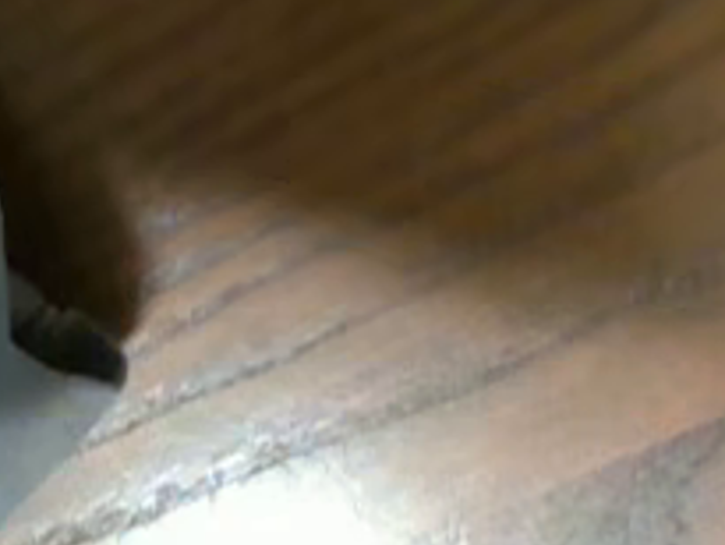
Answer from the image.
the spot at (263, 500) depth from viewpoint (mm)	151
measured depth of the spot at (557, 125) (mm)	143
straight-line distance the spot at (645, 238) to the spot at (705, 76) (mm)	20
